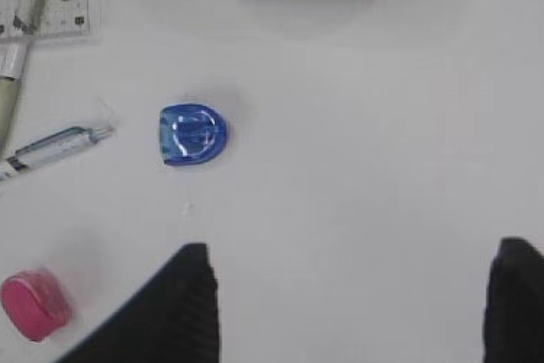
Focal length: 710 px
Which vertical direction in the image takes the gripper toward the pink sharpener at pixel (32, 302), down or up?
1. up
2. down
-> 2
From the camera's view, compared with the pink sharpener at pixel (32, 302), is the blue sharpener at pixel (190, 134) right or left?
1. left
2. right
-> 2
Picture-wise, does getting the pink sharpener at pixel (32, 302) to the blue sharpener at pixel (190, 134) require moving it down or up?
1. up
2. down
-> 1
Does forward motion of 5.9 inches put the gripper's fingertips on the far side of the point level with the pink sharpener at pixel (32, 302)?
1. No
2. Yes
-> 1
